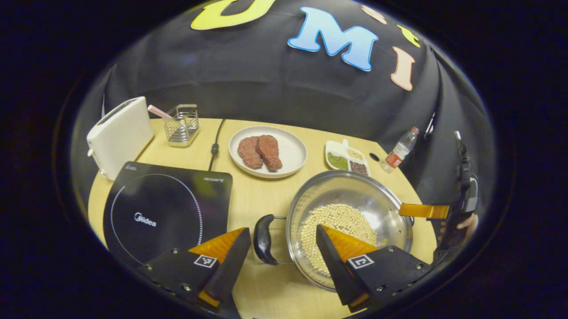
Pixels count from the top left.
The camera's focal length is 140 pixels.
Q: Estimate how far the surface at [332, 165] lies from the steel pot at [355, 195] in the physical scene. Tell me briefly.
A: roughly 12.6 cm
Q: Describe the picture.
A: Two gripper jaws with orange tips reach over a table holding a black Midea cooktop, a metal pan of pale yellow pieces, a plate of brown meat, a wire basket and a small divided dish.
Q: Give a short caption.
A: Grippers over a cooking setup
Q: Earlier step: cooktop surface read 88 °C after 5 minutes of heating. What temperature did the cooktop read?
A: The cooktop surface read 88 °C.
Q: How much more distant from the viewpoint is the surface at [248, 109] than the surface at [332, 165]? Tell me briefly.
A: I'd say 11.7 cm.
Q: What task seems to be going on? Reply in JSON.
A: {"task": "cooking or preparing food with a robot gripper"}
Q: Which one is closer to the lens, the surface at [296, 69] or the steel pot at [355, 195], in this image? Tell me briefly.
A: The steel pot at [355, 195], it seems.
